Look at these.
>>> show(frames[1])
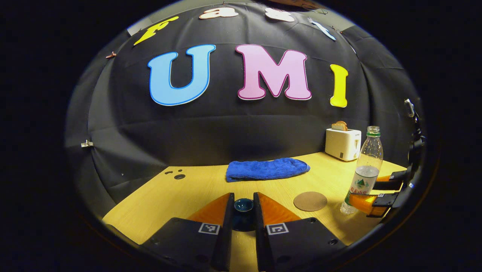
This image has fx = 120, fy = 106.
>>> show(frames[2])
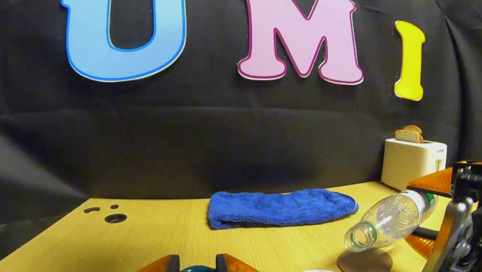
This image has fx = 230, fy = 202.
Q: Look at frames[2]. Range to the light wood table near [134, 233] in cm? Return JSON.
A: {"answer_cm": 40.4}
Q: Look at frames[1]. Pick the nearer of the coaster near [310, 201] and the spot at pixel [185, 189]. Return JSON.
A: {"answer": "coaster near [310, 201]"}
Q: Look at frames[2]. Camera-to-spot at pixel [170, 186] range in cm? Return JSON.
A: {"answer_cm": 57.5}
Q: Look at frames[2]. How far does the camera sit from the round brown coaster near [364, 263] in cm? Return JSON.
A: {"answer_cm": 26.7}
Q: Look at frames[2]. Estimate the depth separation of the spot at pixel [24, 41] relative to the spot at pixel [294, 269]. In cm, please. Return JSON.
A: {"answer_cm": 5.1}
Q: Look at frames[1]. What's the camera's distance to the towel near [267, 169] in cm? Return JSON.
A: {"answer_cm": 50.4}
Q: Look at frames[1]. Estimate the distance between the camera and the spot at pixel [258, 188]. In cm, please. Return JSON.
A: {"answer_cm": 38.0}
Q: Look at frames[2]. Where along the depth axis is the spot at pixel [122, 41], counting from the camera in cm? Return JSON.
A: {"answer_cm": 42.1}
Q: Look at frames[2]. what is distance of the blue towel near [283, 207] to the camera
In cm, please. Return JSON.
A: {"answer_cm": 53.6}
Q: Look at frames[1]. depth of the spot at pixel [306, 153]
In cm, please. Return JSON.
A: {"answer_cm": 62.1}
